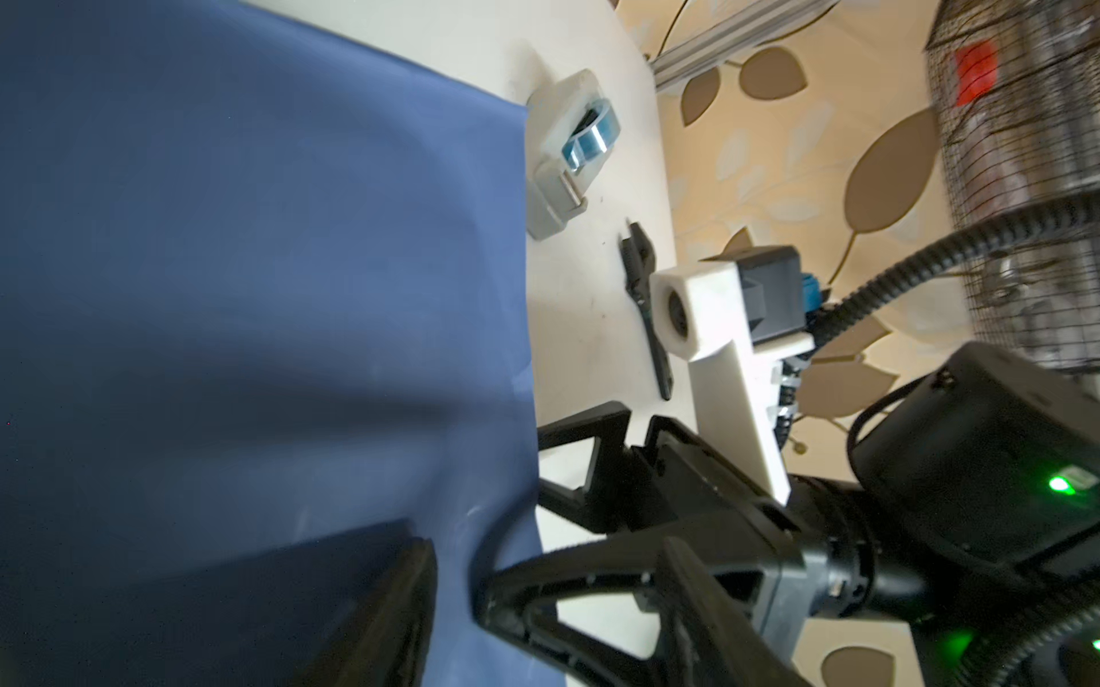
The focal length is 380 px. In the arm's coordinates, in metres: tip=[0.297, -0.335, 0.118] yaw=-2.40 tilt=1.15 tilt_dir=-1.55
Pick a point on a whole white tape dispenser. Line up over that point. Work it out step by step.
Whole white tape dispenser: pixel (570, 113)
Where the gripper would land: (460, 550)
Error right in the picture ≈ 0.097 m
Error up in the picture ≈ 0.239 m
Picture right, in the arm's axes = (cos(yaw), sin(yaw)) = (cos(-2.40), sin(-2.40)) = (-0.737, -0.675)
Picture up, in the arm's axes = (-sin(yaw), cos(yaw)) = (0.675, -0.737)
Move = error right × picture right + error up × picture up = 0.097 × (-0.737, -0.675) + 0.239 × (0.675, -0.737) = (0.090, -0.242) m
New position = tip + move = (0.297, -0.335) + (0.090, -0.242) = (0.387, -0.577) m
Distance to move = √(0.090² + (-0.242)²) = 0.258 m
Already lined up (within 0.02 m)? 0.258 ≥ 0.02, so no
